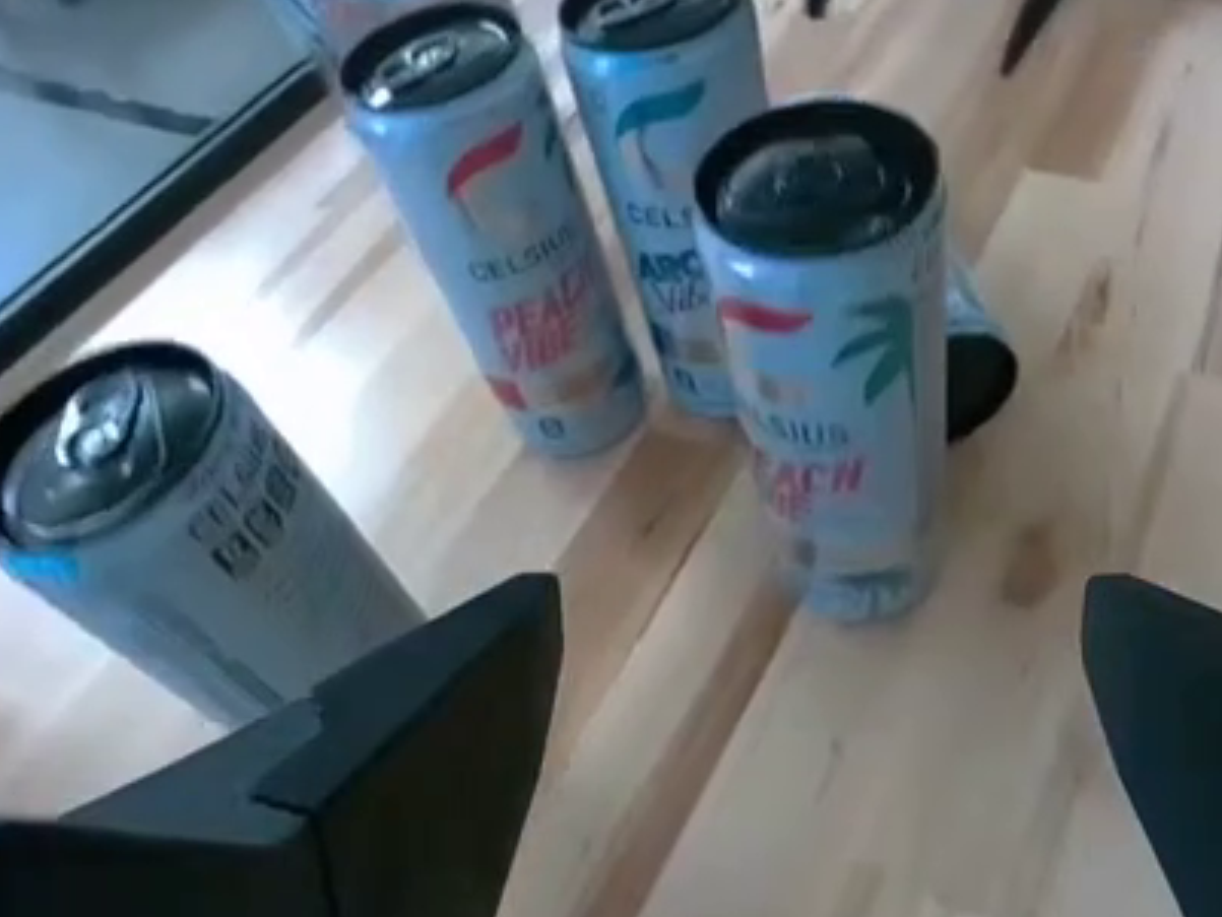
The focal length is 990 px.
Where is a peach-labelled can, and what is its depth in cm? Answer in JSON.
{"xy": [827, 351], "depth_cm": 21.9}
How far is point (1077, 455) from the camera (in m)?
0.345
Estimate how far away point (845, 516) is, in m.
0.268
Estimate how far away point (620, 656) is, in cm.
32.3
